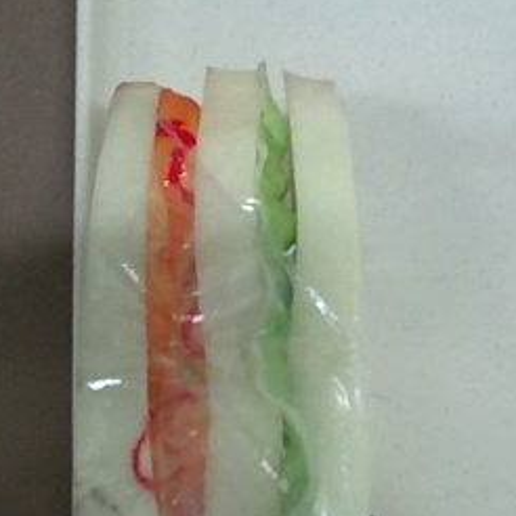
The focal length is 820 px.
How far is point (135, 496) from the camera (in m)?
0.12
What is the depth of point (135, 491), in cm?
11.7
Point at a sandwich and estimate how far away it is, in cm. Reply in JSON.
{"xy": [219, 410], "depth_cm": 12.2}
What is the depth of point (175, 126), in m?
0.14
